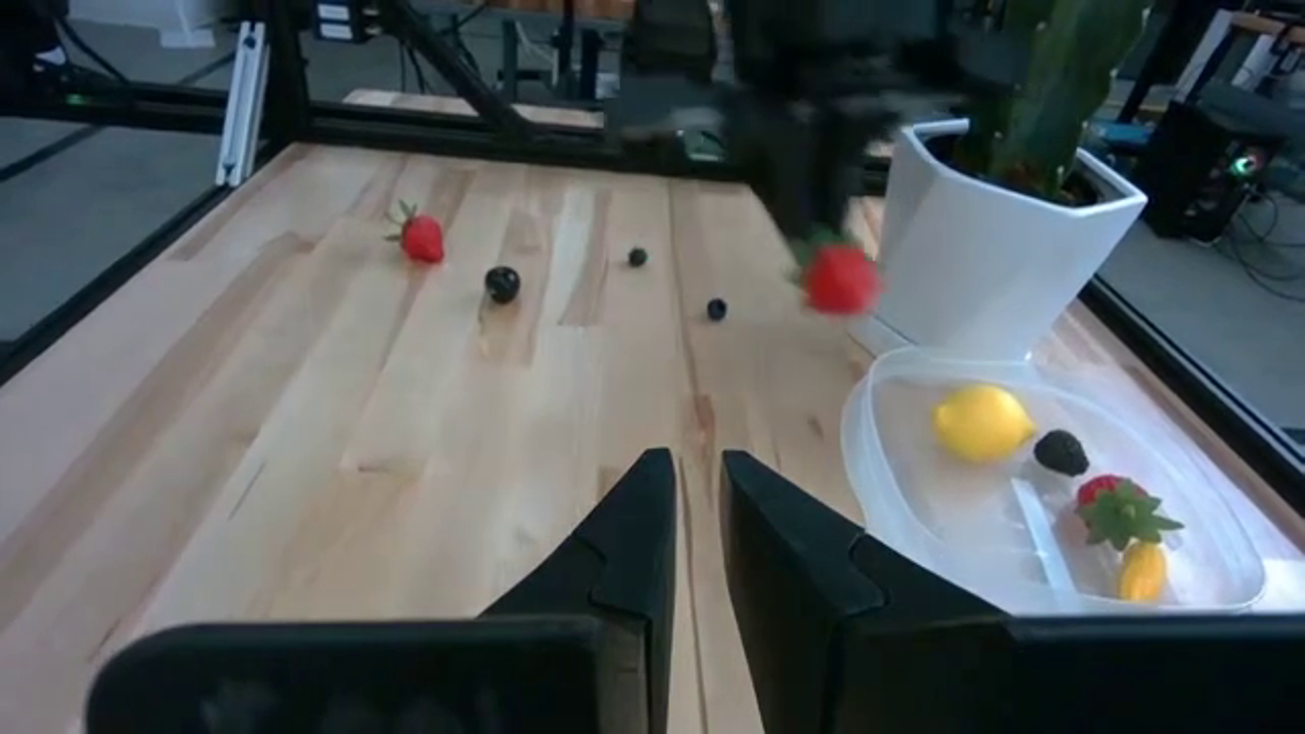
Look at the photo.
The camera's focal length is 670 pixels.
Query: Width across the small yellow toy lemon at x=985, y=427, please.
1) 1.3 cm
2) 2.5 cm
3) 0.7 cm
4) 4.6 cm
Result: 4
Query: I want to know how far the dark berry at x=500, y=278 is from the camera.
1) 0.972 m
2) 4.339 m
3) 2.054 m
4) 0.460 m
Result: 4
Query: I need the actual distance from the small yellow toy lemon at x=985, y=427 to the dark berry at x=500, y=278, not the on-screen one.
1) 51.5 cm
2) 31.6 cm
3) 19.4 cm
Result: 2
